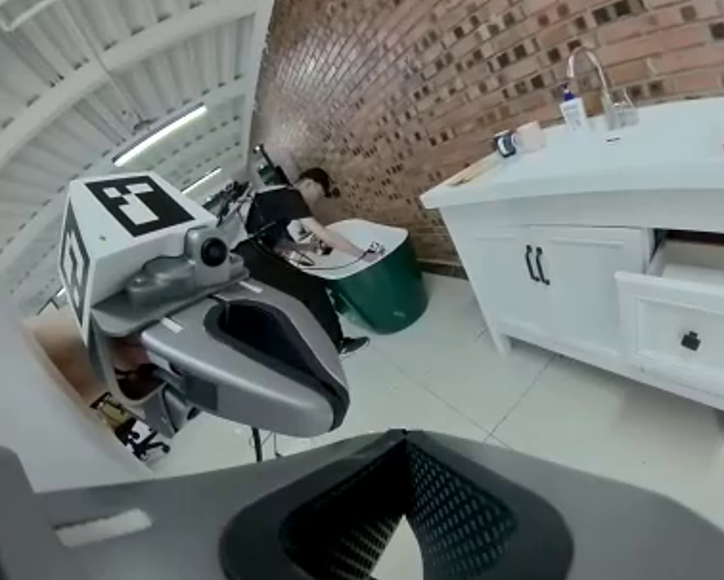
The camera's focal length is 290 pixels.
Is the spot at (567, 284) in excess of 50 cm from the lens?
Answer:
yes
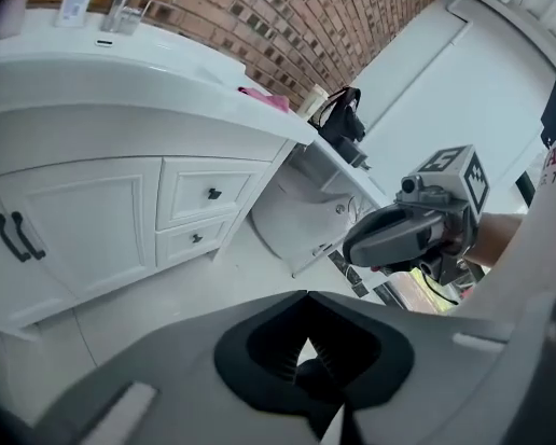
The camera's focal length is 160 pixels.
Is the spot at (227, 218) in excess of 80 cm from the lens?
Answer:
no
